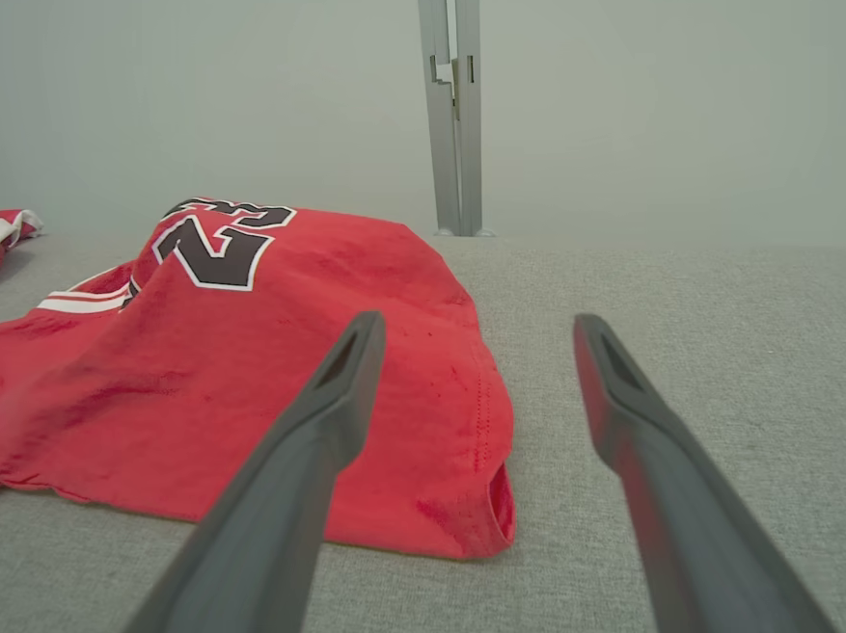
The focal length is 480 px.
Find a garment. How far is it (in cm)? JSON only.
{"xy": [107, 400], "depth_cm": 23.8}
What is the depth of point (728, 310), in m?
0.343
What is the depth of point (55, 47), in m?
0.728
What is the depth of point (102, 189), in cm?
85.6
